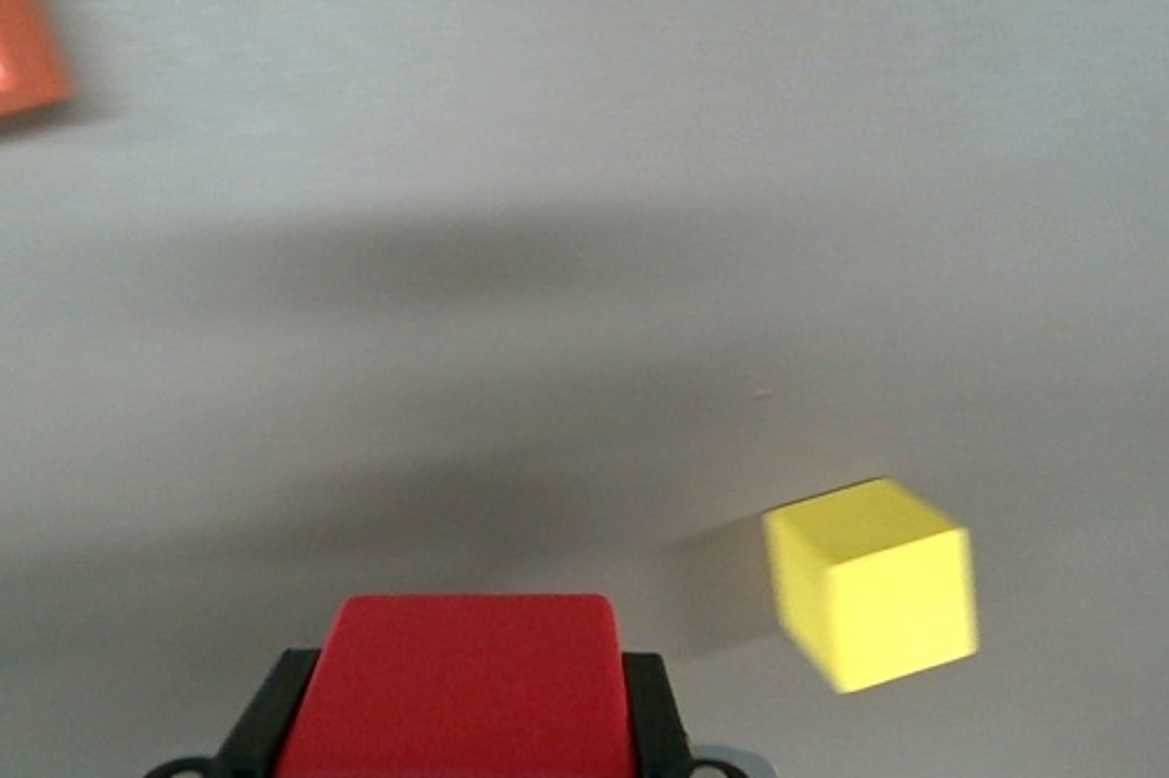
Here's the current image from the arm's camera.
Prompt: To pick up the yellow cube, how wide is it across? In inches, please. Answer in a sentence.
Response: The breadth of the yellow cube is about 3.0 in.

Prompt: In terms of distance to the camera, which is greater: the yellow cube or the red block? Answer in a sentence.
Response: For the yellow cube versus the red block, the deeper object is the yellow cube.

